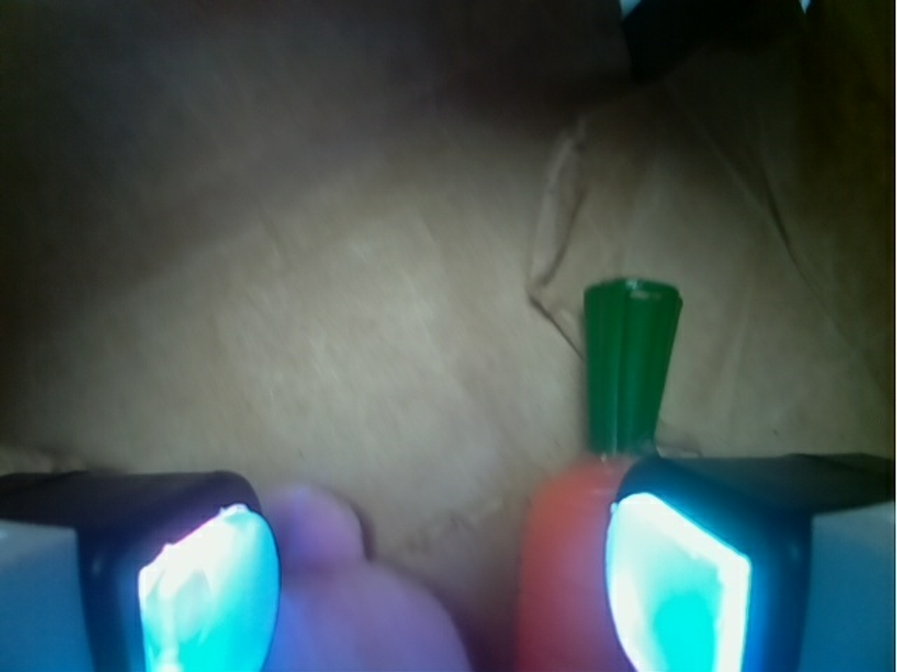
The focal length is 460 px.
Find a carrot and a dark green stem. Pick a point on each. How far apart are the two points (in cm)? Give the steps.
Carrot: at (569, 559), depth ≈ 8.6 cm
Dark green stem: at (631, 364), depth ≈ 9.1 cm
Difference in the image plane ≈ 3.9 cm
Depth difference = 9.1 - 8.6 = 0.5 cm
Straight-line distance = sqrt(difference in the image plane^2 + depth difference^2) = sqrt(3.9^2 + 0.5^2) = 3.9 cm
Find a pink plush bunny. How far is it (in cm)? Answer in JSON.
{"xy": [352, 588], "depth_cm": 8.5}
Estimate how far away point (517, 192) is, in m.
0.099
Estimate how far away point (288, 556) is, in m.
0.086
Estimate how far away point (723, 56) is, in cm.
9.4
